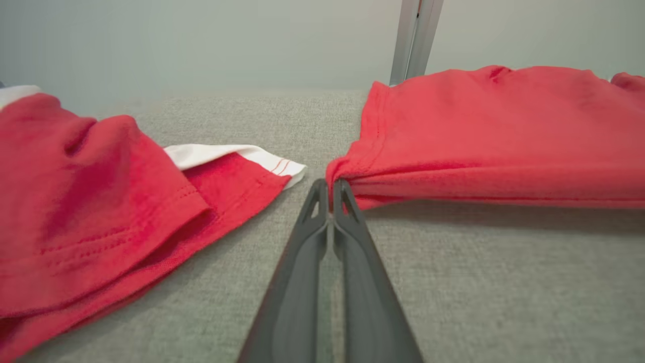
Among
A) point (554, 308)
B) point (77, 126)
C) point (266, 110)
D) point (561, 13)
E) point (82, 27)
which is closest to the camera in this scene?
point (554, 308)

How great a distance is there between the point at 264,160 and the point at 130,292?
8.5 cm

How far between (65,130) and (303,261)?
115mm

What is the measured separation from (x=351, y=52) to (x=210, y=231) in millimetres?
493

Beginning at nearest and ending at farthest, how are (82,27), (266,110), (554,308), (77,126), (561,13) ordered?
(554,308)
(77,126)
(266,110)
(561,13)
(82,27)

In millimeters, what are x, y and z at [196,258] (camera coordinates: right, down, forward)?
(-55, 37, 106)

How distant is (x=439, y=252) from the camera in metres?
0.105

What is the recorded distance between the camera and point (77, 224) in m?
0.086

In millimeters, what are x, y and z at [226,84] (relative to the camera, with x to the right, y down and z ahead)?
(-222, -204, 562)

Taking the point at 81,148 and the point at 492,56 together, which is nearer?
the point at 81,148

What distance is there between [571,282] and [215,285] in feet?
0.468

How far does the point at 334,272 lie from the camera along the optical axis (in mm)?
100

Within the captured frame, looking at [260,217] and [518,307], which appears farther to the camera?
[260,217]

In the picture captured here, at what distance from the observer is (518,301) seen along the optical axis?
8.9 cm

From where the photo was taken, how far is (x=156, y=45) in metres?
0.508

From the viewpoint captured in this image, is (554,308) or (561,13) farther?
(561,13)

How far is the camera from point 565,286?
9.2 cm

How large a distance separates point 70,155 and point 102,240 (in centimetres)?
3.5

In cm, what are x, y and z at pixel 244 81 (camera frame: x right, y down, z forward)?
(-17.7, -20.8, 55.6)

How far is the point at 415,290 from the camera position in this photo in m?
0.094

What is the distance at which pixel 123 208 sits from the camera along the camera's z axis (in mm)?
101

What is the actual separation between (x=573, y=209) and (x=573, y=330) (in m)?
0.064

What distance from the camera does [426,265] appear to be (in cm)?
10.1
